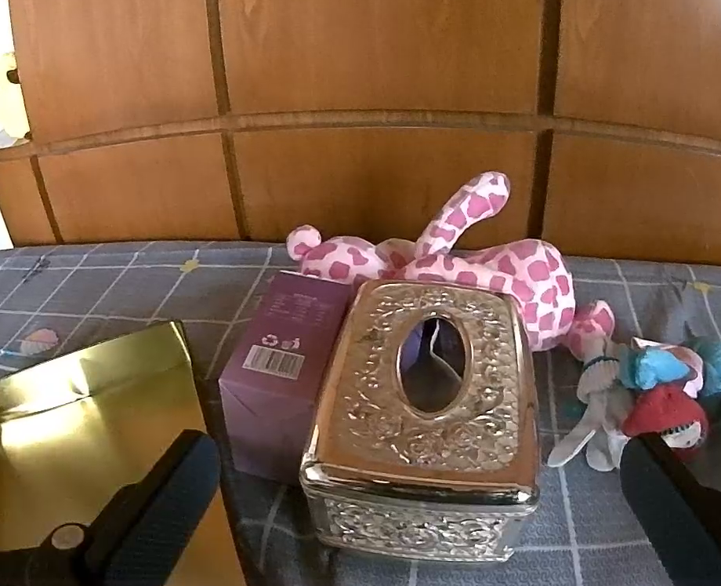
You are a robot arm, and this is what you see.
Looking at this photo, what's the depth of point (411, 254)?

41.9 centimeters, roughly.

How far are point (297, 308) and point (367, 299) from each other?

Just about 4.8 centimeters.

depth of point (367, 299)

Around 32.1 centimeters.

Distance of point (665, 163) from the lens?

Around 47.1 centimeters.

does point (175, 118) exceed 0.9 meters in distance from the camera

No

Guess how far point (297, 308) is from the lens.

Roughly 32.7 centimeters from the viewpoint.

